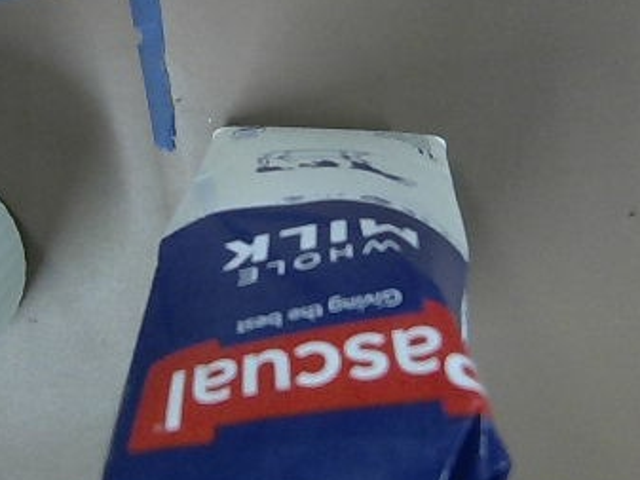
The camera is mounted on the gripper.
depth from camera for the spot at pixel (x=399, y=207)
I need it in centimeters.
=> ~18.3 cm
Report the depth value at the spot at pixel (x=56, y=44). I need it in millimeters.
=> ~283 mm
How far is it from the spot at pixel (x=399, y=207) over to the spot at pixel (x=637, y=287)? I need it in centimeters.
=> ~16.5 cm
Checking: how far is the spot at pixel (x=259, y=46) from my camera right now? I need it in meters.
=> ~0.285 m
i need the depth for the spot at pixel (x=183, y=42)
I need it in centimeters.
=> ~28.4 cm
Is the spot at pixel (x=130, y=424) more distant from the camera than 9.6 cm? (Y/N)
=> Y
